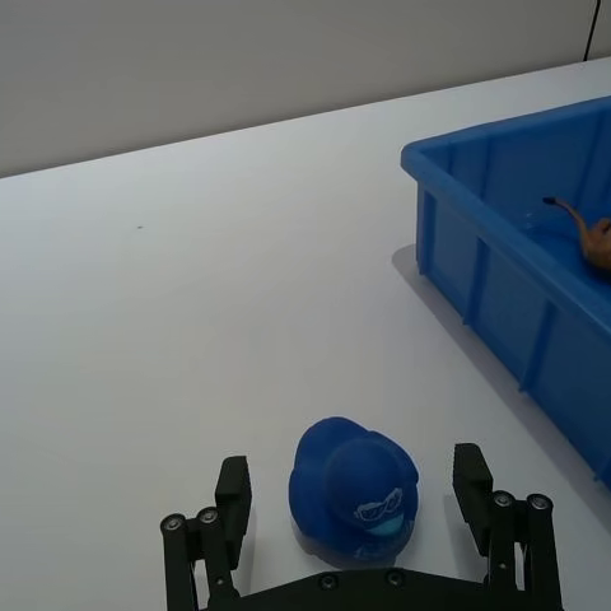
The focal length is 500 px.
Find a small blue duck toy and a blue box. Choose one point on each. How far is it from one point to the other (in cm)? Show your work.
Small blue duck toy: pixel (354, 480), depth ≈ 15.5 cm
Blue box: pixel (498, 251), depth ≈ 18.9 cm
Gap in the image plane ≈ 9.3 cm
Depth gap = 18.9 - 15.5 = 3.4 cm
Straight-line distance = √(gap in the image plane² + depth gap²) = √(9.3² + 3.4²) = 9.9 cm
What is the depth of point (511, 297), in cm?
20.7
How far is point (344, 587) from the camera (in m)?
0.120
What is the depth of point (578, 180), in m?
0.292
